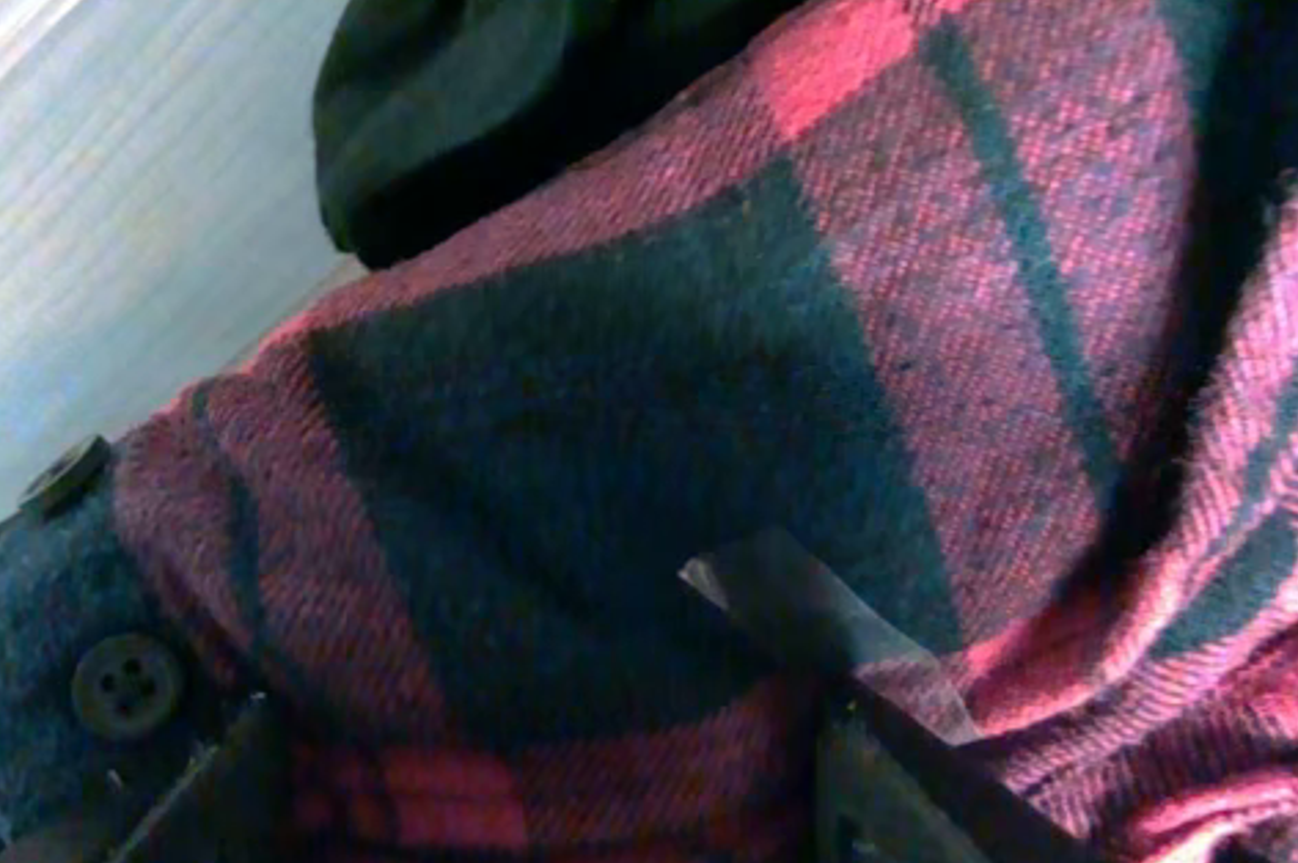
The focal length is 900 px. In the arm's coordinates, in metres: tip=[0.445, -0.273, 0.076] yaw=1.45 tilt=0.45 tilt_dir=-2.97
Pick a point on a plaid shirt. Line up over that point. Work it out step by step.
Plaid shirt: pixel (746, 386)
Where the gripper would land: (521, 727)
Offset right in the image ≈ 0.022 m
Offset up in the image ≈ 0.037 m
Image right, in the arm's axes = (cos(yaw), sin(yaw)) = (cos(1.45), sin(1.45)) = (0.121, 0.993)
Image up, in the arm's axes = (-sin(yaw), cos(yaw)) = (-0.993, 0.121)
Move = offset right × image right + offset up × image up = 0.022 × (0.121, 0.993) + 0.037 × (-0.993, 0.121) = (-0.034, 0.026) m
New position = tip + move = (0.445, -0.273) + (-0.034, 0.026) = (0.411, -0.247) m
Distance to move = √((-0.034)² + 0.026²) = 0.043 m
Lined up to begin with (within 0.02 m)? 0.043 ≥ 0.02, so no
